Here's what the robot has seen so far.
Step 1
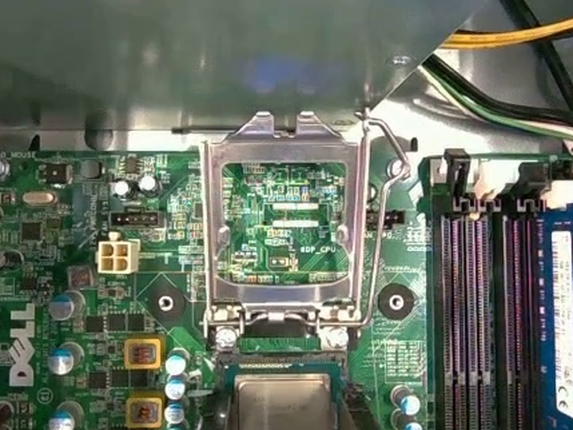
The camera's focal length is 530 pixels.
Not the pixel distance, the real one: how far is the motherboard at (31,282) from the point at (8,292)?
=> 0.3 in
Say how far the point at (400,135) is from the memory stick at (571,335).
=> 3.3 in
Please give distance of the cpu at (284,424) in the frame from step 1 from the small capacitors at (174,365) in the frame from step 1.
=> 1.5 in
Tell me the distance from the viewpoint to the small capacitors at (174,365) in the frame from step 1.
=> 6.5 in
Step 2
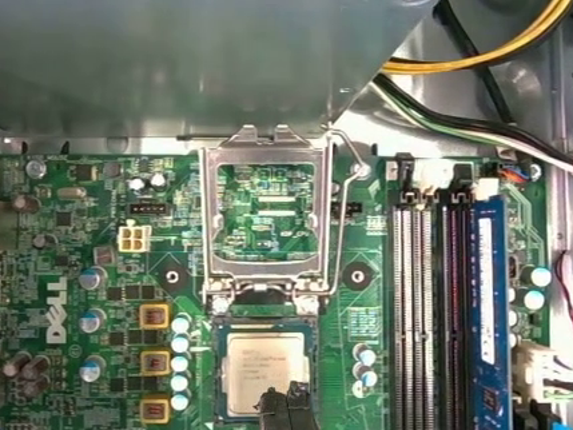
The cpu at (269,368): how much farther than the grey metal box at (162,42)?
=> 3.8 in
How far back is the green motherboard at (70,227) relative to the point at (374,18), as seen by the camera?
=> 4.3 in
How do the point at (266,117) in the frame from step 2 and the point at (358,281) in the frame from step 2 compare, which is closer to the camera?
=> The point at (266,117) in the frame from step 2
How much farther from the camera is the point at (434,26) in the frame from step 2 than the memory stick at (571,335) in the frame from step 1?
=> 3.1 in
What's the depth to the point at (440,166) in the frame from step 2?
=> 8.2 in
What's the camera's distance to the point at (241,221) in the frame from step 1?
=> 6.9 in
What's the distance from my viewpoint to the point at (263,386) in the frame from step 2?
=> 8.2 in
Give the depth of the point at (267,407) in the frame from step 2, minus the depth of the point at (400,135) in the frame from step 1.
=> -1.2 in
